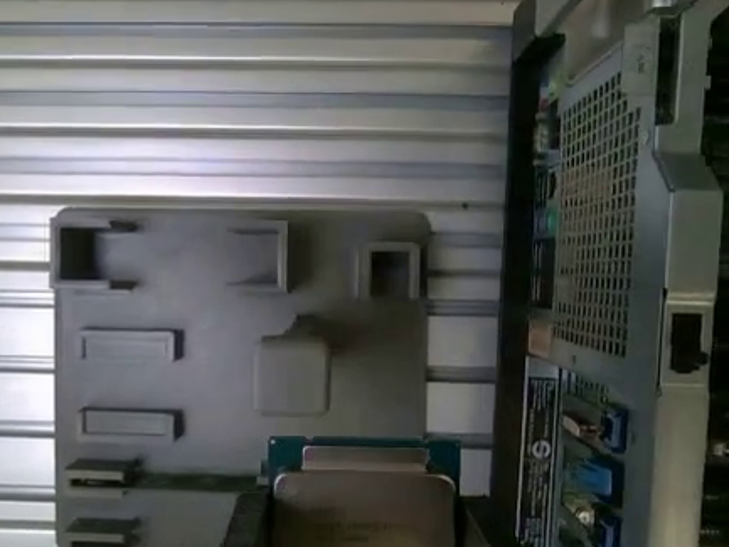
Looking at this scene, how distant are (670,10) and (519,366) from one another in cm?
19.5

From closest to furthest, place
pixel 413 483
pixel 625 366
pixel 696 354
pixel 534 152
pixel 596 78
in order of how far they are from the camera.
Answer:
pixel 413 483 → pixel 696 354 → pixel 625 366 → pixel 596 78 → pixel 534 152

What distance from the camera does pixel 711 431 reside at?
327mm

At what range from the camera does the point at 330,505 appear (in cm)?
13.8

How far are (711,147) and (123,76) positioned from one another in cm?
33.0

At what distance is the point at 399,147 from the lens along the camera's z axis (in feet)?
1.25

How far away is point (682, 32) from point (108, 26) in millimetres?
297

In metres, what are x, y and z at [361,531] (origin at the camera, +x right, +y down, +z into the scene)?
(-0.001, 0.054, 0.137)

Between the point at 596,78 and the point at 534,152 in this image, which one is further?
the point at 534,152

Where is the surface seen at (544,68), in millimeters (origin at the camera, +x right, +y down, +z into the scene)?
(92, -106, 354)

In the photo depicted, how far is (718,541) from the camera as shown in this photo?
0.37m

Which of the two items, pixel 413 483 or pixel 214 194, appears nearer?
pixel 413 483

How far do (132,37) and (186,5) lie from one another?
36mm

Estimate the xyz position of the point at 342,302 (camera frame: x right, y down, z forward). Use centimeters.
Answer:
(-1.3, 1.7, 37.6)

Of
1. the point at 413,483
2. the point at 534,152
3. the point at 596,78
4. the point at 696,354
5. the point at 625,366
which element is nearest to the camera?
the point at 413,483

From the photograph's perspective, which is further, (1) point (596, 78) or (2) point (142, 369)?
(2) point (142, 369)

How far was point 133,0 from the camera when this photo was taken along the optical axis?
37.7cm

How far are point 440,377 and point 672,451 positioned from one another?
17.5cm

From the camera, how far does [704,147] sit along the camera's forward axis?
1.236 feet

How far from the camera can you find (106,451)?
0.37 metres

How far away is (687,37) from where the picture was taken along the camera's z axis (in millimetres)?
237

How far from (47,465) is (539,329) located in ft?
0.95

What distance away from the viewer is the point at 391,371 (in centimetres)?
37.8
